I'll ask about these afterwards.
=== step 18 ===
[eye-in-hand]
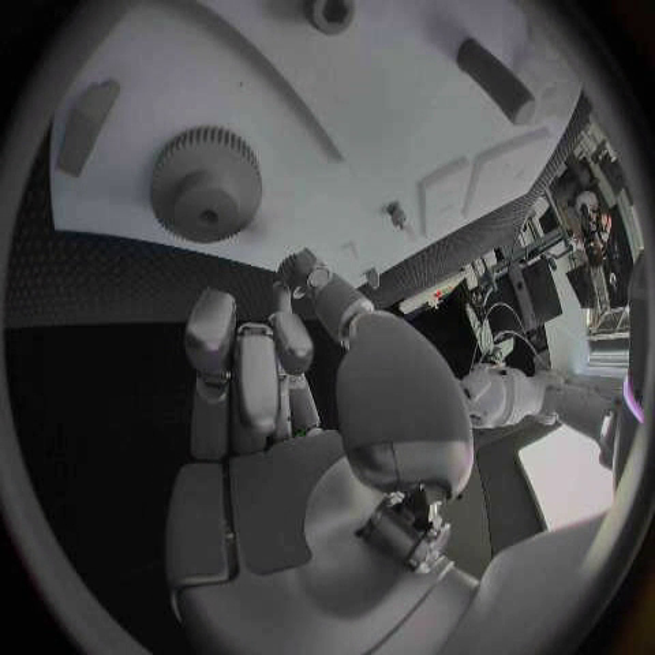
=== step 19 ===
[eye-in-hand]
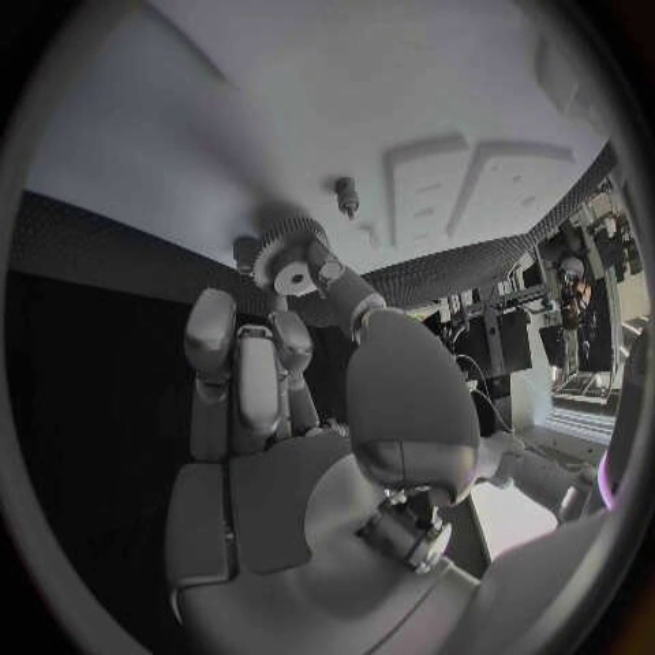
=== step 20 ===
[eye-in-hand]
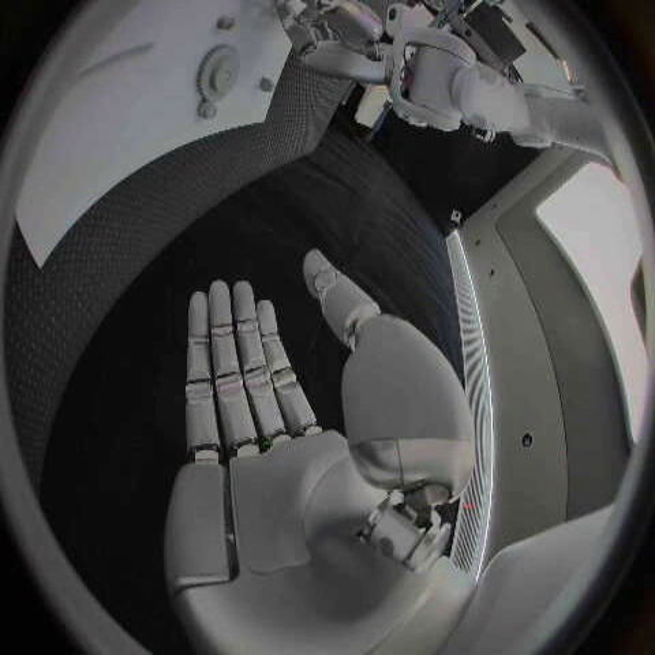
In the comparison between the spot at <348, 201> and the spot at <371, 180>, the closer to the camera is the spot at <348, 201>.
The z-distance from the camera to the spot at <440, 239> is 2.009 m.
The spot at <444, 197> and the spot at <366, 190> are 1.545 m apart.
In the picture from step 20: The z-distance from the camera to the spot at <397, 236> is 1.401 m.
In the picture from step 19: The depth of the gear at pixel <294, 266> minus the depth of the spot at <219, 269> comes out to -0.057 m.
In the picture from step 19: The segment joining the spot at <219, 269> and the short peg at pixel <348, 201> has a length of 0.154 m.
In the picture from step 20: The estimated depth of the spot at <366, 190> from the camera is 1.400 m.
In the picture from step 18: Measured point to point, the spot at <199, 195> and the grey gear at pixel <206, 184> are 0.005 m apart.
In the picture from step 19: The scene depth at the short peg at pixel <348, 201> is 0.100 m.
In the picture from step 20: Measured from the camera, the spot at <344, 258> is 1.005 m away.
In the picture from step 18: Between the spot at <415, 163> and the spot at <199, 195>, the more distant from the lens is the spot at <415, 163>.
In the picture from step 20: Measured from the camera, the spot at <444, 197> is 2.001 m away.
